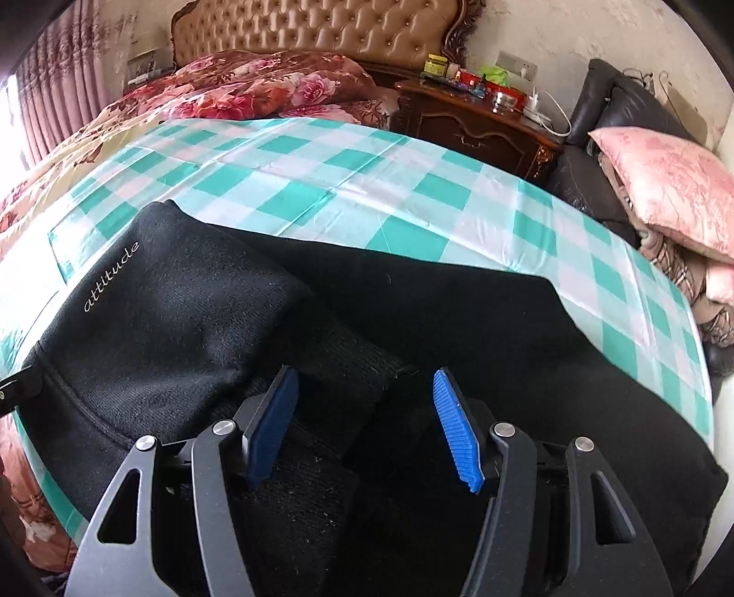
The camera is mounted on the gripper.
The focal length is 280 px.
range to the dark nightstand at pixel (x=477, y=120): 71 centimeters
point (x=586, y=258) z distance from camera: 26 centimeters
point (x=535, y=261) z-depth: 24 centimeters
more distant: point (x=383, y=435) or the floral quilt at pixel (x=257, y=87): the floral quilt at pixel (x=257, y=87)
depth margin point (x=536, y=199) over point (x=563, y=352): 17 centimeters
closer to viewer point (x=543, y=387) vs point (x=210, y=431): point (x=210, y=431)
